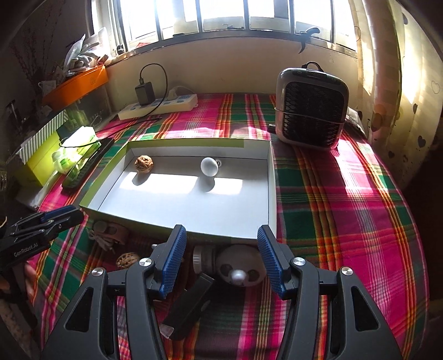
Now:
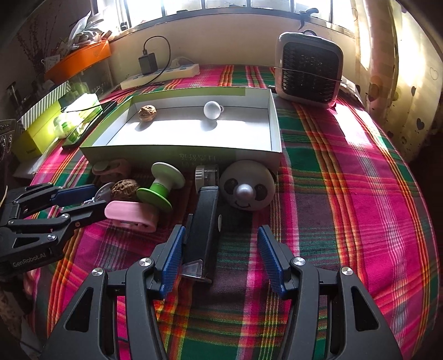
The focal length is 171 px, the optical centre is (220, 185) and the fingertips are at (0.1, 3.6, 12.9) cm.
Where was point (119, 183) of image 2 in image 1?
[122, 258]
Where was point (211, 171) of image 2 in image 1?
[208, 252]
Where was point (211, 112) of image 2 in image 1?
[209, 169]
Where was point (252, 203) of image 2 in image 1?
[245, 283]
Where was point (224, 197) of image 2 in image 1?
[219, 276]
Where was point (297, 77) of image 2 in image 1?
[299, 121]
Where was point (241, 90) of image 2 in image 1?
[239, 141]
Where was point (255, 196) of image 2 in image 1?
[248, 279]
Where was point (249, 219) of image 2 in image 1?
[242, 294]
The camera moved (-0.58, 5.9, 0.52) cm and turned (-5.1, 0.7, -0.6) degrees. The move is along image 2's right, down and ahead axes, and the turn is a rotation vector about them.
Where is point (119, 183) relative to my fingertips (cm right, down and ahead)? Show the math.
Same point in image 1: (122, 258)
Lens distortion: too large to triangulate
Estimated depth ≈ 13.7 cm
Right of the camera ≈ -9.3 cm
Down from the camera ≈ -0.2 cm
From the fingertips = (right, down, depth) - fingertips = (-9.3, -0.2, 13.7) - (0.1, 3.6, 12.9) = (-9.4, -3.8, 0.8) cm
Would the fingertips close on that exact spot? no
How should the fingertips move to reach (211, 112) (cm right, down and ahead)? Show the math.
Same point in image 1: (209, 169)
Lens distortion: too large to triangulate
Estimated depth ≈ 21.4 cm
Right of the camera ≈ -1.1 cm
Down from the camera ≈ -9.9 cm
From the fingertips = (right, down, depth) - fingertips = (-1.1, -9.9, 21.4) - (0.1, 3.6, 12.9) = (-1.2, -13.5, 8.5) cm
Would the fingertips close on that exact spot? no
